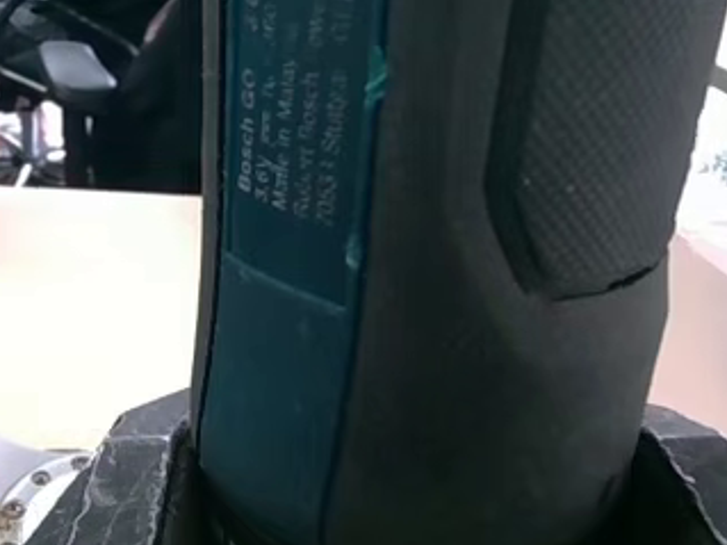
The spot at pixel (304,457): less than 10 centimeters from camera? True or false? true
The spot at pixel (668,482): less than 4.8 centimeters from camera? True or false? false
The spot at pixel (69,101): less than 81 centimeters from camera? True or false? false
The spot at pixel (58,347): less than 20 centimeters from camera? True or false? false
The spot at pixel (48,313): less than 110 centimeters from camera? True or false? true
The spot at pixel (520,290): less than 3 centimeters from camera? True or false? false
